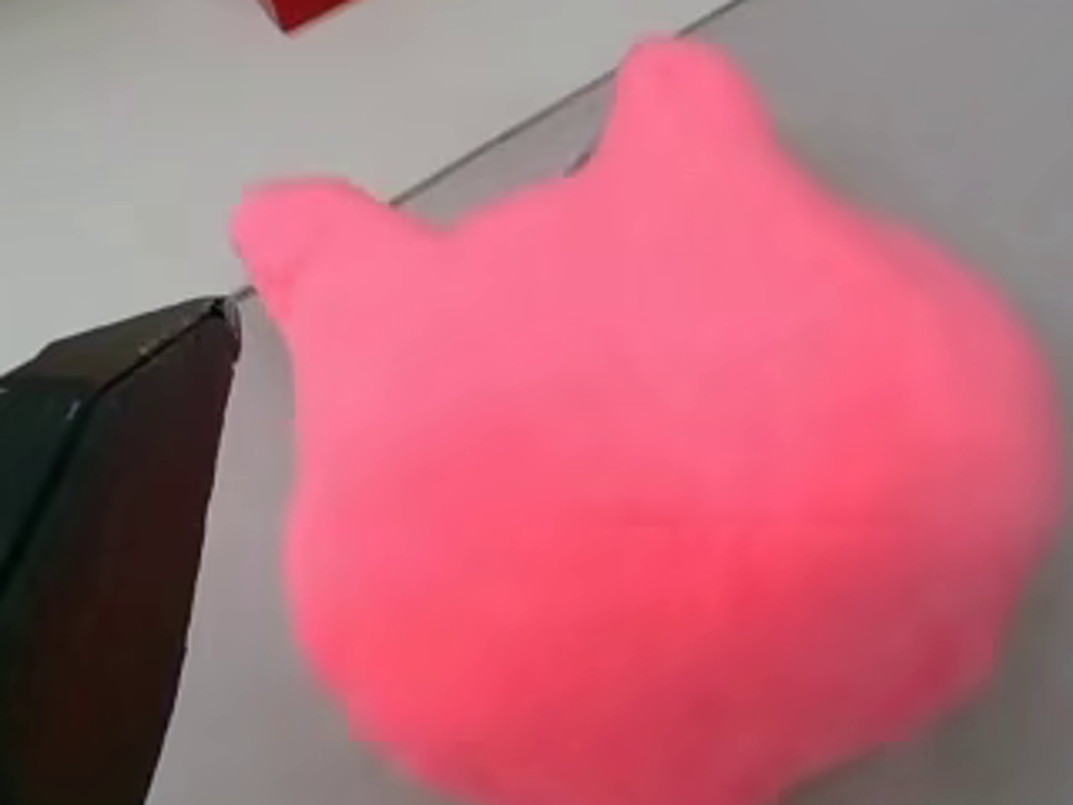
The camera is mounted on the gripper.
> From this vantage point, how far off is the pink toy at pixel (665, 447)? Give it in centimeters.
Approximately 14.1 centimeters.
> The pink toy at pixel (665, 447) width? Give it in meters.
I'd estimate 0.092 meters.
